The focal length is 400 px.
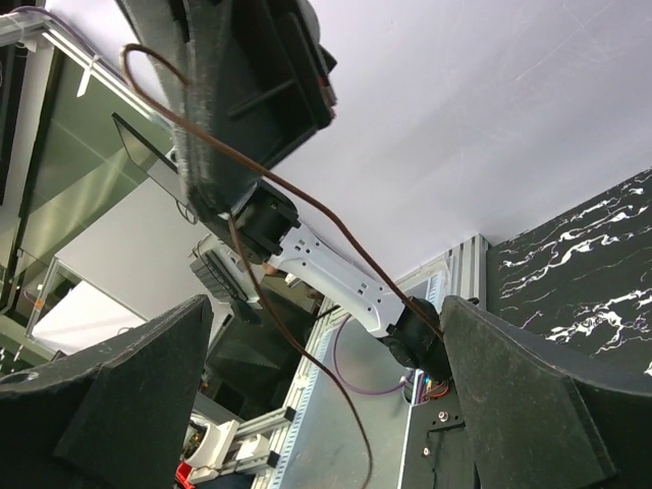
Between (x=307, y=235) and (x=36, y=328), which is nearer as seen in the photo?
(x=307, y=235)

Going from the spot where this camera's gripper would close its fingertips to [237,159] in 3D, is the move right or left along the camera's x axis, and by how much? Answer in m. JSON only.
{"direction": "left", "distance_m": 0.029}

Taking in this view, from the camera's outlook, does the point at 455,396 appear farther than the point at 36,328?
No

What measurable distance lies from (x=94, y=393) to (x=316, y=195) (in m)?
0.82

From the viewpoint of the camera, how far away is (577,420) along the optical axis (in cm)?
6.7

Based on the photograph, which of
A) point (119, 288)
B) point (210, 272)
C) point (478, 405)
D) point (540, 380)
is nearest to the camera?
point (540, 380)

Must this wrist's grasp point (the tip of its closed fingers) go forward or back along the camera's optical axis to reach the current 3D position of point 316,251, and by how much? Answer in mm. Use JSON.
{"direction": "forward", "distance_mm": 404}

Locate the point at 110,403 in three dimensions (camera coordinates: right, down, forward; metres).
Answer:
(-0.044, 0.031, 0.079)

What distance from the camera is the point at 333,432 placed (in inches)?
30.39

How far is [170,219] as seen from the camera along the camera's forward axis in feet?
7.79

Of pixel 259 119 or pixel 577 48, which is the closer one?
pixel 259 119

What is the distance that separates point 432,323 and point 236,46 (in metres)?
0.49

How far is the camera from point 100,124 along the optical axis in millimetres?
2711

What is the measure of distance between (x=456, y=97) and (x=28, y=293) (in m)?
4.10

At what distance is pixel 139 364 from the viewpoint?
91 mm

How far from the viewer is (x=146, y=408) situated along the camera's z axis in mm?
94

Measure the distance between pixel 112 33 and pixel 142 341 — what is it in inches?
34.71

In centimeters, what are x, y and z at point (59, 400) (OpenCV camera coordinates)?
(-4.4, 2.5, 6.4)

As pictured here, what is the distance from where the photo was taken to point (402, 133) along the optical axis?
73.2 centimetres

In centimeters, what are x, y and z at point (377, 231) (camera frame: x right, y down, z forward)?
(10.7, -3.9, 90.2)

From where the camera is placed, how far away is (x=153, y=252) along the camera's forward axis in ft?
7.45

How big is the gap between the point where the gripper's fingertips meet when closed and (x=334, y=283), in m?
0.40

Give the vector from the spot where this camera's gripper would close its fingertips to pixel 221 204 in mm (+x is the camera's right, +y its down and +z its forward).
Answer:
(-33, -34, -23)

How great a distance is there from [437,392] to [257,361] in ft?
4.21

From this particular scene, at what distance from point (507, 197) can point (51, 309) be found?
2.67 meters

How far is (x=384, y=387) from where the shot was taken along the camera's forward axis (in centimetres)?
74.0

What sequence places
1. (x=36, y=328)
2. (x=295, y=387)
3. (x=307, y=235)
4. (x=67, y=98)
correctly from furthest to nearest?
1. (x=67, y=98)
2. (x=36, y=328)
3. (x=295, y=387)
4. (x=307, y=235)
